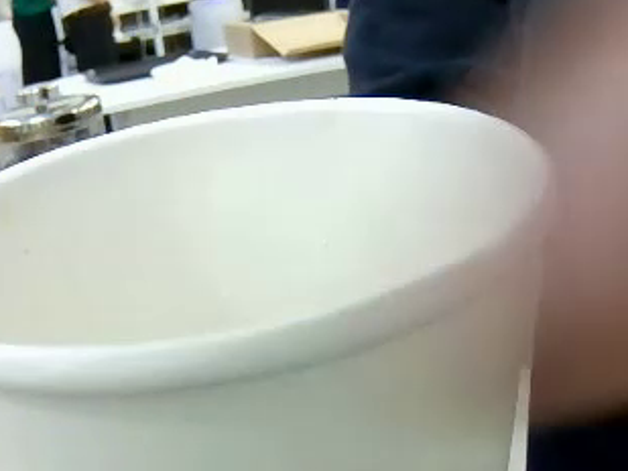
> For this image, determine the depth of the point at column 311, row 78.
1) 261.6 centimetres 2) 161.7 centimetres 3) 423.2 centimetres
2) 161.7 centimetres
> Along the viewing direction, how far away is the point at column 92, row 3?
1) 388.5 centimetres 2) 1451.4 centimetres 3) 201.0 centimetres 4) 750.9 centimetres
1) 388.5 centimetres
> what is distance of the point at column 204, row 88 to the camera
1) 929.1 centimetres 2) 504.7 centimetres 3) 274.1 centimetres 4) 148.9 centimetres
4) 148.9 centimetres
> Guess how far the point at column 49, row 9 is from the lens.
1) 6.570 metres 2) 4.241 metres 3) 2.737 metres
2) 4.241 metres
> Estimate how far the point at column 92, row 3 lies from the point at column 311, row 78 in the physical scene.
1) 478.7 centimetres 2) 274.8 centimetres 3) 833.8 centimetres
2) 274.8 centimetres
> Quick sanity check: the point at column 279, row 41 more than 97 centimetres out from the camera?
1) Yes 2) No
1) Yes
